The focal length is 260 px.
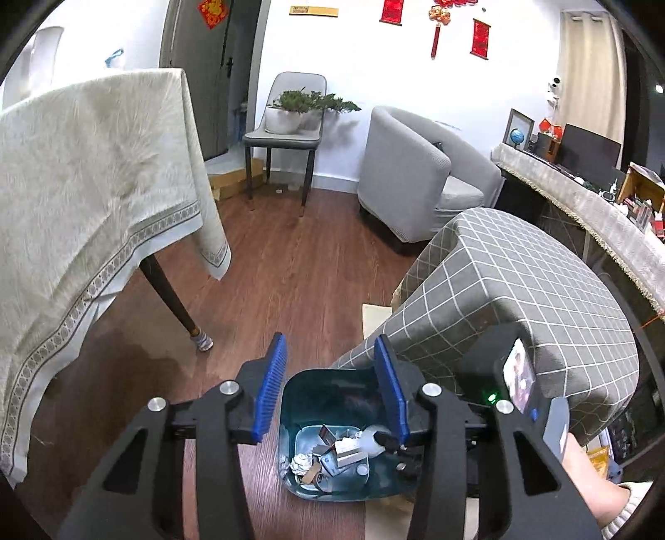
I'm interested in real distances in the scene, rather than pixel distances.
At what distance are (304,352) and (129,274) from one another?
56.9 cm

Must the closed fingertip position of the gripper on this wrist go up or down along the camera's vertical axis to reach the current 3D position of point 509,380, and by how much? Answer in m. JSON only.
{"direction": "down", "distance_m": 0.028}

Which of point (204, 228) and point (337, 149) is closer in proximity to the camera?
point (204, 228)

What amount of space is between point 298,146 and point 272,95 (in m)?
0.531

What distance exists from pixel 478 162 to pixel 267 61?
1470 mm

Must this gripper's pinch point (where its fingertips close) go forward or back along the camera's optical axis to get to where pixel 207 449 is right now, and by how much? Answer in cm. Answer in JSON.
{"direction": "back", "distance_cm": 8.3}

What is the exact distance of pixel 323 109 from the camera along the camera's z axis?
1.302 m

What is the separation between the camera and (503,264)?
0.975ft

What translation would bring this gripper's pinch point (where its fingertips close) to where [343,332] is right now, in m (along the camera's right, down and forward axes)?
(0.042, 0.157, 0.701)

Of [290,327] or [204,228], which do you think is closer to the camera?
[204,228]

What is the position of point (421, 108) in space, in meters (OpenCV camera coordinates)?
(0.597, -1.099, 1.342)

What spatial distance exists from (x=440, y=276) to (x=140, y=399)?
0.797 m

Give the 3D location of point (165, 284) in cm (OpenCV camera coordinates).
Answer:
(-37.4, 2.1, 49.4)

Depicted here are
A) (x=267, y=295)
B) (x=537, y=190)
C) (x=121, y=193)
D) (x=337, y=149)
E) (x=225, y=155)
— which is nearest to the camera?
(x=121, y=193)

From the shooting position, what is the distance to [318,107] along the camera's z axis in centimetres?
121.8

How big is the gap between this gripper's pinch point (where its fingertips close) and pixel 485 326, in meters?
0.231

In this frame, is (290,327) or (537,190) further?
(537,190)

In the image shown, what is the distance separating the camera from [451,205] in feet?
3.460

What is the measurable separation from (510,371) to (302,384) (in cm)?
36.7

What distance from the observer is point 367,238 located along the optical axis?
1311 mm

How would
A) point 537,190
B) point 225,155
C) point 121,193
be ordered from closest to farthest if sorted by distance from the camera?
point 121,193 → point 537,190 → point 225,155

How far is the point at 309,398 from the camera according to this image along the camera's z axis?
48.0cm

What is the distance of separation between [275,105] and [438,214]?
100.7cm

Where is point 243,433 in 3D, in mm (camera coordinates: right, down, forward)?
(-25, 45, 60)

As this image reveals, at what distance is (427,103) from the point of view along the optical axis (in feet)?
4.306

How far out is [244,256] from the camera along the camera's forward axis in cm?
106.2

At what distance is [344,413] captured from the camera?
1.795 feet
